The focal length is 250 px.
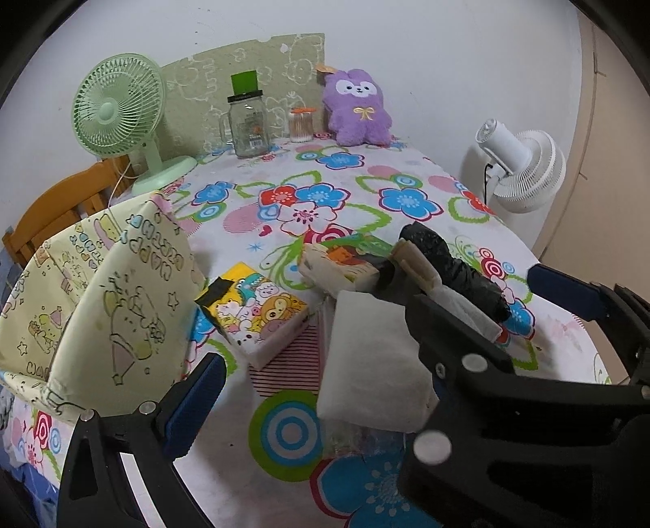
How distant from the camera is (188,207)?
0.320 metres

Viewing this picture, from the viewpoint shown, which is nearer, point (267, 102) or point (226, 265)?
point (226, 265)

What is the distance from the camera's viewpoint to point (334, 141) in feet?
1.607

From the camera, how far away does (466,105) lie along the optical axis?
51.9cm

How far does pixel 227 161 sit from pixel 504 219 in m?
1.056

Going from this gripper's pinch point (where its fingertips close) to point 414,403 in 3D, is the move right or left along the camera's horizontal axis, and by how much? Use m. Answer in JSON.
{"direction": "right", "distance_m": 0.042}

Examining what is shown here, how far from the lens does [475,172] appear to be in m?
0.693

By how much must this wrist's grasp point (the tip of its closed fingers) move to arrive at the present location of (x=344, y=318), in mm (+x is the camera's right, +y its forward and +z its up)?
(9, -3, 17)

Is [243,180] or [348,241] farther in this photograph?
[243,180]

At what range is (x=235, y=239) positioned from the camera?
0.251 meters

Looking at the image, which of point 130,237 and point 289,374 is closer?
point 130,237

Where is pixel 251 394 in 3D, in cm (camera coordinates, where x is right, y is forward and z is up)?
(-4.8, 14.1, -7.0)

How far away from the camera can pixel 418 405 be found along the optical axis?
105 millimetres

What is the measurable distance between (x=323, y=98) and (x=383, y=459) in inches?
23.91

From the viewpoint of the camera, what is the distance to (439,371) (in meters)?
0.069

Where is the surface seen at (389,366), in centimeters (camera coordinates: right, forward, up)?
(2.9, 11.2, -3.9)

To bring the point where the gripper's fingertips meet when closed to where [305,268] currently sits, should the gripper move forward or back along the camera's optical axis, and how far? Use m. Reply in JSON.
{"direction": "forward", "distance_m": 0.040}

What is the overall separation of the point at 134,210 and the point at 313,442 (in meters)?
0.199

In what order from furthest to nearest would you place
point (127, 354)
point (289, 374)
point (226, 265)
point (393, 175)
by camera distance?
point (393, 175)
point (226, 265)
point (289, 374)
point (127, 354)

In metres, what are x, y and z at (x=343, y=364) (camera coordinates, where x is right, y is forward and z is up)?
(0.007, 0.112, -0.037)

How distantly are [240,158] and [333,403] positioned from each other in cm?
50.9

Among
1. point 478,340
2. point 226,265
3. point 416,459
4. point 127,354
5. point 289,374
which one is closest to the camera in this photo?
point 416,459

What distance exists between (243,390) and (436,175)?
0.397 m

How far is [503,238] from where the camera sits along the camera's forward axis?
0.238 meters

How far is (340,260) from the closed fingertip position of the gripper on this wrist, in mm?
60

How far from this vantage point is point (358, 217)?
10.44 inches

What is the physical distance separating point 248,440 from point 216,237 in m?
0.213
